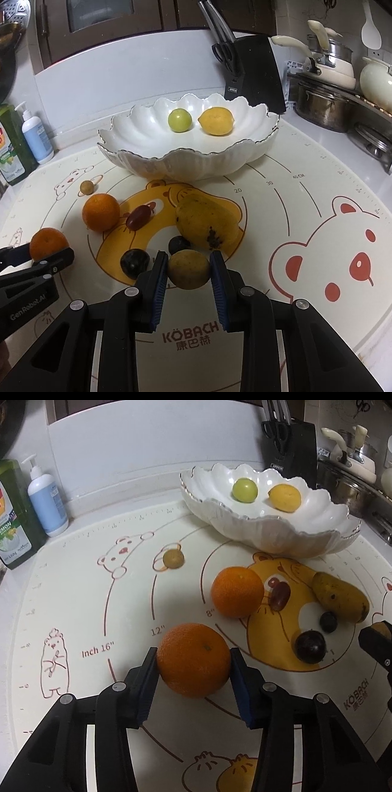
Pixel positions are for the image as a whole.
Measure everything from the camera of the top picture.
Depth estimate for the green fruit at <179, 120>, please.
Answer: 340 millimeters
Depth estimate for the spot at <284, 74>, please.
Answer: 433 millimeters
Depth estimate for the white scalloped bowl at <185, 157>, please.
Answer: 175 millimeters
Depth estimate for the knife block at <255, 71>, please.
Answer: 362 millimeters
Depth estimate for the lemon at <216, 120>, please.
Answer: 305 millimeters
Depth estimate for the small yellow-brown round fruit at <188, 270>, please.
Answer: 100 millimeters
